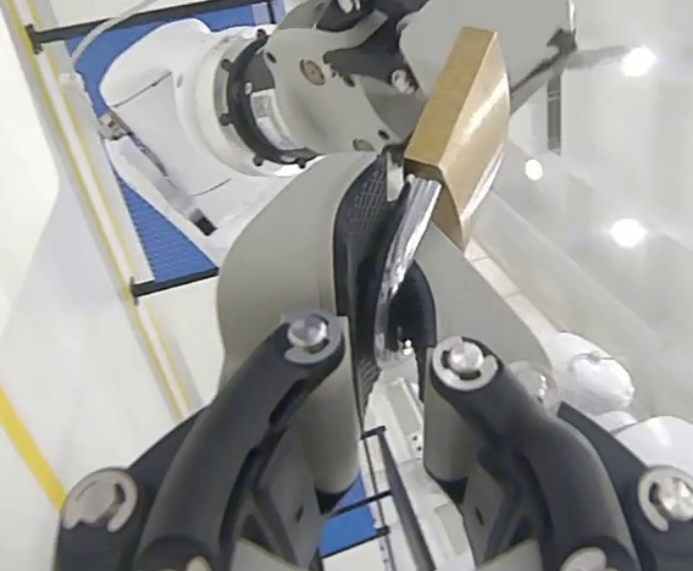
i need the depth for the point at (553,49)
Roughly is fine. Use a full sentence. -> The camera is separated from the point at (553,49) by 16 cm.
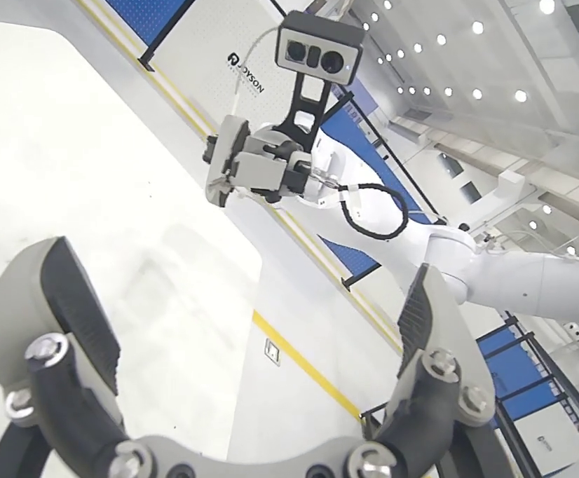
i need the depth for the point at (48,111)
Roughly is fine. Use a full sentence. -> The camera is separated from the point at (48,111) by 42 cm.
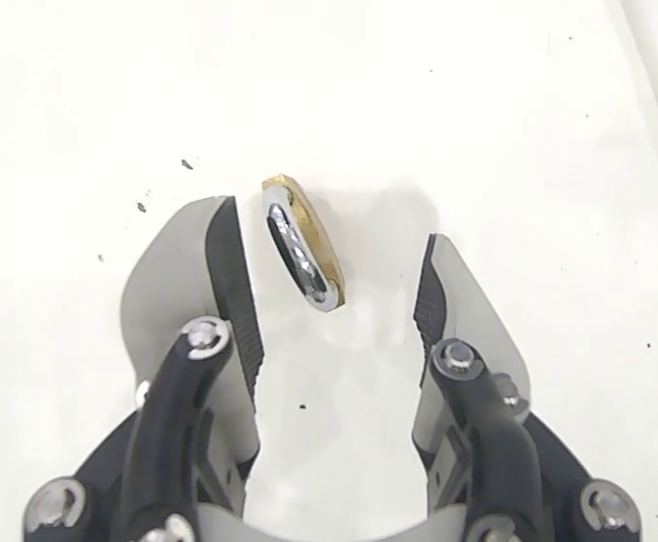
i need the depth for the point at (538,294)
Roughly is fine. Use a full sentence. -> The camera is separated from the point at (538,294) by 18 cm.
